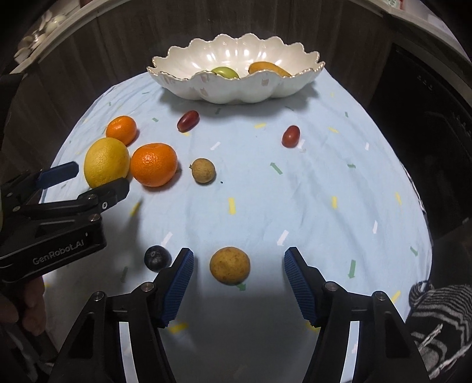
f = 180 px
Do you think the small tan round fruit located at <230, 265> is narrow enough for the gripper fingers if they open to 10 millimeters?
[A] No [B] Yes
Answer:
A
For the white bowl located at <184, 72> to reach the small tan round fruit located at <230, 265>, which depth direction relative to the camera is needed: farther or closer?
[A] farther [B] closer
Answer:
B
Horizontally in the image, is the light blue patterned cloth located at <338, 197> on the left or the right of the white bowl located at <184, 72>?
[A] left [B] right
Answer:
B
To bring the light blue patterned cloth located at <338, 197> over to the white bowl located at <184, 72>, does the robot need to move it down or up in the image?
[A] up [B] down
Answer:
A
